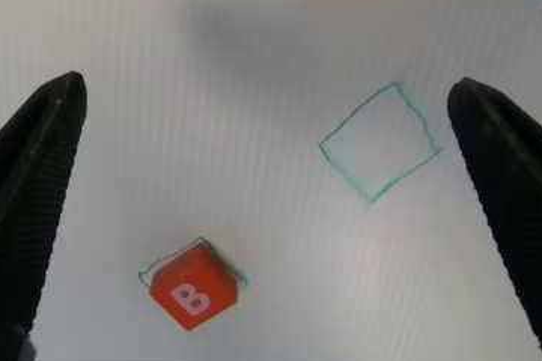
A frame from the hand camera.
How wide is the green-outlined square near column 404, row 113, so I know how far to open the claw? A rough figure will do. 4 cm
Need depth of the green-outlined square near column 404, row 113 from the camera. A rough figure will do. 21 cm
